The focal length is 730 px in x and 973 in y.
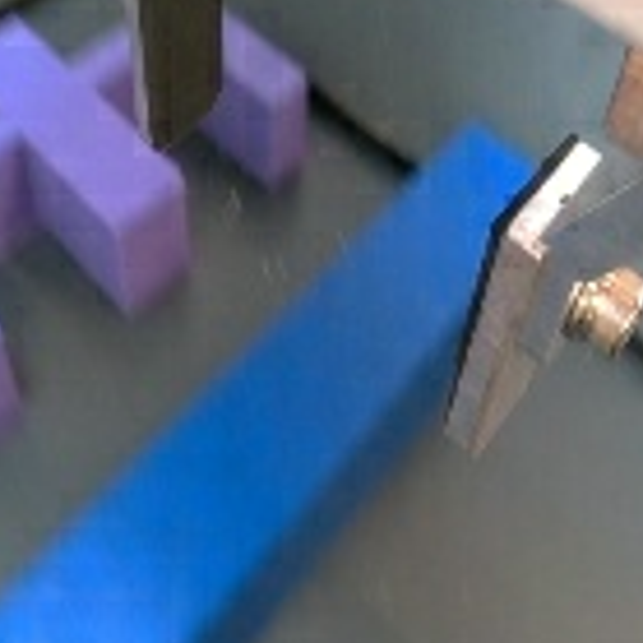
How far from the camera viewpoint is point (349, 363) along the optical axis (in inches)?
7.93

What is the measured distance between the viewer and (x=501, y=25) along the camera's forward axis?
270 mm

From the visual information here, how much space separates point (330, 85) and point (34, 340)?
0.147 metres

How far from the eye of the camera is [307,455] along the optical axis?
0.184 meters

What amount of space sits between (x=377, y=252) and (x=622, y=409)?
9.6cm

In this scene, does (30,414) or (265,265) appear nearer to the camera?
(30,414)

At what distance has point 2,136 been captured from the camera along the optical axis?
0.246 m

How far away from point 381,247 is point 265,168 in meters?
0.078

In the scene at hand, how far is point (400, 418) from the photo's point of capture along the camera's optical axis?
0.211 m

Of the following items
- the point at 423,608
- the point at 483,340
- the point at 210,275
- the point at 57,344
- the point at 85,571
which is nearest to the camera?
the point at 483,340

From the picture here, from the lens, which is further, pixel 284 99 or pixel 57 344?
pixel 284 99

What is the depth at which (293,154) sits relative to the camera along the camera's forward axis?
292 millimetres

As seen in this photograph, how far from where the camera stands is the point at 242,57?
0.281 meters

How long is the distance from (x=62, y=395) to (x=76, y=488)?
2.8cm

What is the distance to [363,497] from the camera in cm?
21.6

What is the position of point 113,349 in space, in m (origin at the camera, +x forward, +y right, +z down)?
(0.242, -0.071, 0.007)

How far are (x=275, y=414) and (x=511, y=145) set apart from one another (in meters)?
0.140

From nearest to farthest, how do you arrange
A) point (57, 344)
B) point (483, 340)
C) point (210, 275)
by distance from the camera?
point (483, 340) < point (57, 344) < point (210, 275)

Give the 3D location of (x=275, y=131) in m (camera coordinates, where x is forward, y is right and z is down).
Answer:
(0.277, -0.018, -0.053)

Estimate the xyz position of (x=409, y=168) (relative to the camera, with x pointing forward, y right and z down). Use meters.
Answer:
(0.303, 0.035, -0.046)

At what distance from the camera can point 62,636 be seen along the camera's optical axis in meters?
0.153

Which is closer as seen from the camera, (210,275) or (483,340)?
(483,340)
